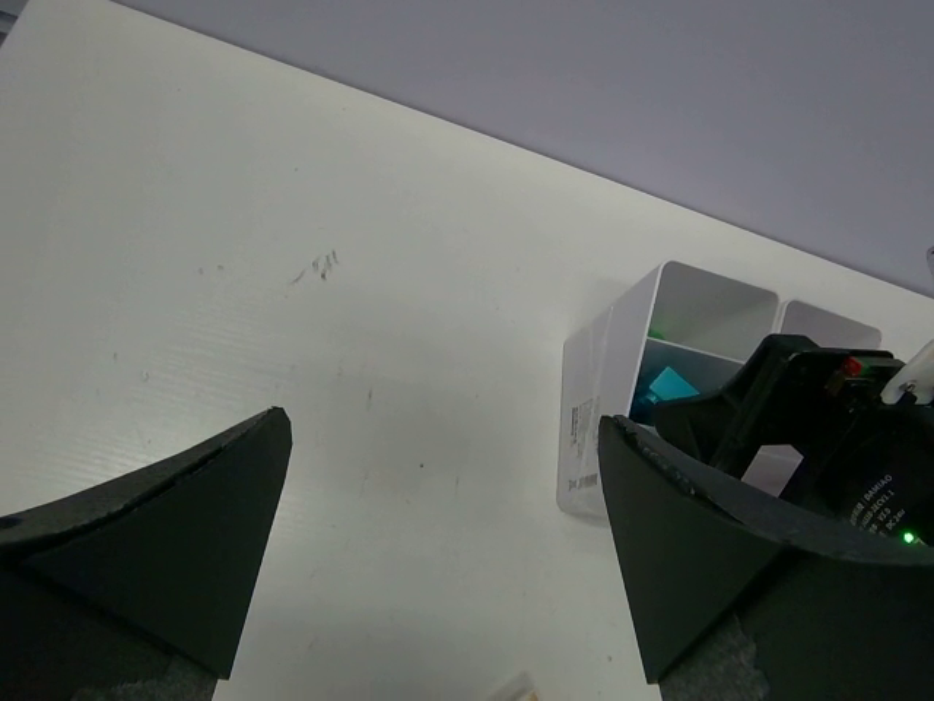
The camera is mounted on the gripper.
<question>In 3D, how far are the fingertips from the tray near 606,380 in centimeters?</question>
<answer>The fingertips are 26.2 centimetres from the tray near 606,380.</answer>
